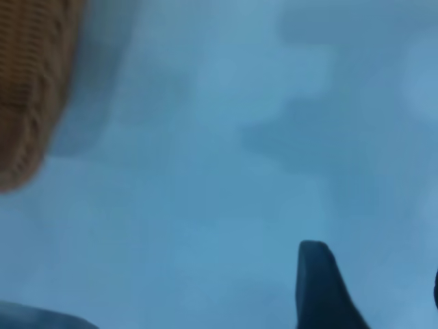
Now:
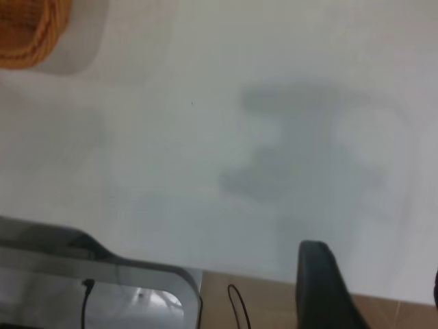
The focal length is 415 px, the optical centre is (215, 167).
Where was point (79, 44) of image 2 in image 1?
[77, 121]
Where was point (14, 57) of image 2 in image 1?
out of view
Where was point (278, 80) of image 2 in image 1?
[314, 168]
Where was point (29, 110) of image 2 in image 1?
[24, 193]
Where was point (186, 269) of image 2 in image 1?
out of view
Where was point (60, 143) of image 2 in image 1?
[59, 229]
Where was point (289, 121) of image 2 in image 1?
[326, 215]
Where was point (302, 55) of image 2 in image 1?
[347, 140]
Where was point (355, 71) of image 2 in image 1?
[413, 161]
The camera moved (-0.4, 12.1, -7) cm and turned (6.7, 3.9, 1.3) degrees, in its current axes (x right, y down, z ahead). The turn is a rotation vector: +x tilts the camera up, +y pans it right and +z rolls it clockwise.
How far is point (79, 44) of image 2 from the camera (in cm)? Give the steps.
Same point in image 1: (77, 121)
Lens distortion: small
With the camera's turn undone = (77, 121) rotated by (-6.7, -3.9, -1.3) degrees = (45, 173)
Disparity in y = 173 − 44 = 129 px
Pixels from centre = 173 − 167 = 6 px
Depth = (focal length × move down − pixels from centre × move ahead) ÷ disparity = (415 × 12.1 − 6 × (-7)) ÷ 129 = (5021.5 − (-42)) ÷ 129 = 5063.5 ÷ 129 = 39.3 cm
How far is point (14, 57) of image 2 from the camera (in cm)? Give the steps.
Same point in image 1: out of view, so can't triangulate
Depth by eye ≈ 30.8 cm
